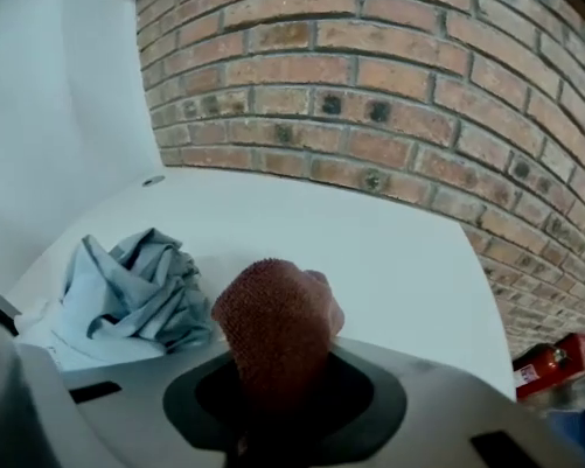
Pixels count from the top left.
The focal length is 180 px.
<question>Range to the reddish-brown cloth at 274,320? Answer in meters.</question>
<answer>Approx. 0.065 meters</answer>
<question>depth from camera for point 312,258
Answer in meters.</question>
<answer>Approx. 0.209 meters</answer>
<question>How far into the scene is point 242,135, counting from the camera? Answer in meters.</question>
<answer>Approx. 0.359 meters</answer>
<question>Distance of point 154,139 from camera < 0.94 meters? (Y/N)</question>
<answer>Y</answer>
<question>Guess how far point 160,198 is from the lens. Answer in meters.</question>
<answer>Approx. 0.323 meters</answer>
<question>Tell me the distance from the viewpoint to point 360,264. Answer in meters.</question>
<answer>Approx. 0.205 meters</answer>
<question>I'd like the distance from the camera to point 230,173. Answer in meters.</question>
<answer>Approx. 0.413 meters</answer>
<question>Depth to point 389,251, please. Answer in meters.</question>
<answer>Approx. 0.225 meters</answer>
